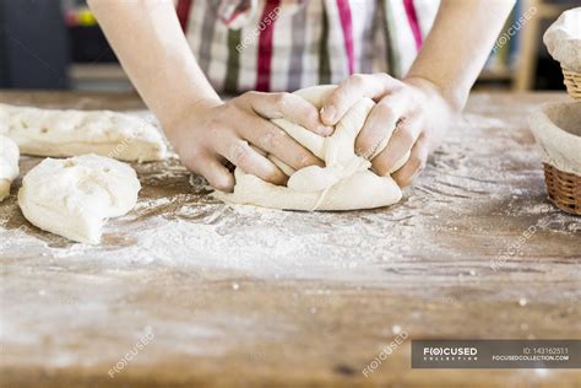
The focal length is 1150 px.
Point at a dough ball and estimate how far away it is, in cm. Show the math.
Pixel: (77, 195)
Edges: (18, 204), (140, 186)
Size in the image = √((140 − 18)² + (204 − 186)²) = 123 px
Physical size ≈ 13.2 cm
Depth = focal length × physical size / size in the image = 1150 × 13.2 / 123 = 123.4 cm
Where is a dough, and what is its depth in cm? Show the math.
Pixel: (330, 178)
Edges: (215, 195), (406, 156)
Size in the image = √((406 − 215)² + (195 − 156)²) = 195 px
Physical size ≈ 21.2 cm
Depth = focal length × physical size / size in the image = 1150 × 21.2 / 195 = 125.0 cm
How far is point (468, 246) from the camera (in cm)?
117.1
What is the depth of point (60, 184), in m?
1.235
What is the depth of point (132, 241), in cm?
117.9
